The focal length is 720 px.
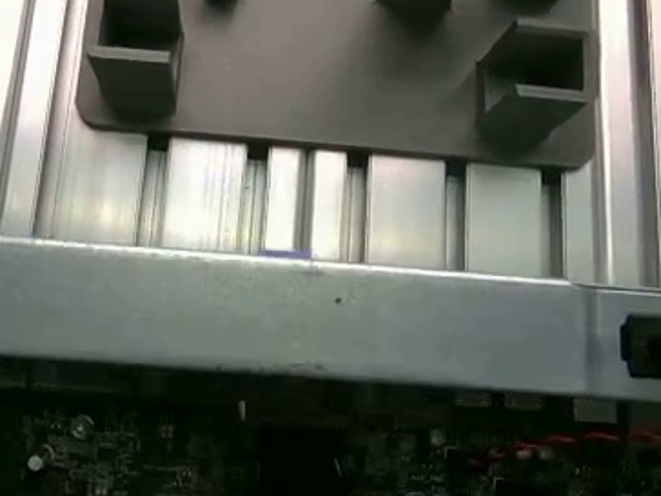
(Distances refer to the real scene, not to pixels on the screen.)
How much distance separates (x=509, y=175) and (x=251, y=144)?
10.6 centimetres

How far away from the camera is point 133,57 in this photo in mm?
239

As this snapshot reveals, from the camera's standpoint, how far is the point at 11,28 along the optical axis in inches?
11.04

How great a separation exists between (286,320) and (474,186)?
209 millimetres

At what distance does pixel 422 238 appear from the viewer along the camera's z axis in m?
0.289

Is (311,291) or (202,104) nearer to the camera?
(311,291)

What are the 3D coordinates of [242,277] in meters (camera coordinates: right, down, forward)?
(-0.013, 0.004, 0.101)

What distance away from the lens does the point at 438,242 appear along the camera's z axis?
0.289 meters

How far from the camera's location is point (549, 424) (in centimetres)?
25.2

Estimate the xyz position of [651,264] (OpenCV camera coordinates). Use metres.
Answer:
(0.128, 0.006, 0.301)

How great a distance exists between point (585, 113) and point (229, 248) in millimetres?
158

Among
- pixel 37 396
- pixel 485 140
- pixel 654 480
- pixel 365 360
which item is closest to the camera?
pixel 365 360

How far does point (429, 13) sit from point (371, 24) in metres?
0.026

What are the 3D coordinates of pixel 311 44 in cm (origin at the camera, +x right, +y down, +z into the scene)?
(-0.8, -8.4, 29.3)

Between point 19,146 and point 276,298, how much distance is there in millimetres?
211

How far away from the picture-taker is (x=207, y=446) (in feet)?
0.786

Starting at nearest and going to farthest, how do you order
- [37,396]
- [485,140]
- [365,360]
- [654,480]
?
[365,360]
[37,396]
[654,480]
[485,140]

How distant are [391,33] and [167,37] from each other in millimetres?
93

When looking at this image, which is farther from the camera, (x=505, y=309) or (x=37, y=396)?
(x=37, y=396)

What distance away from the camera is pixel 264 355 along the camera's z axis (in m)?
0.100

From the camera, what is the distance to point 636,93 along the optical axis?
1.038 feet

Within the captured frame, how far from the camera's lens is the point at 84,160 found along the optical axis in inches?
10.80
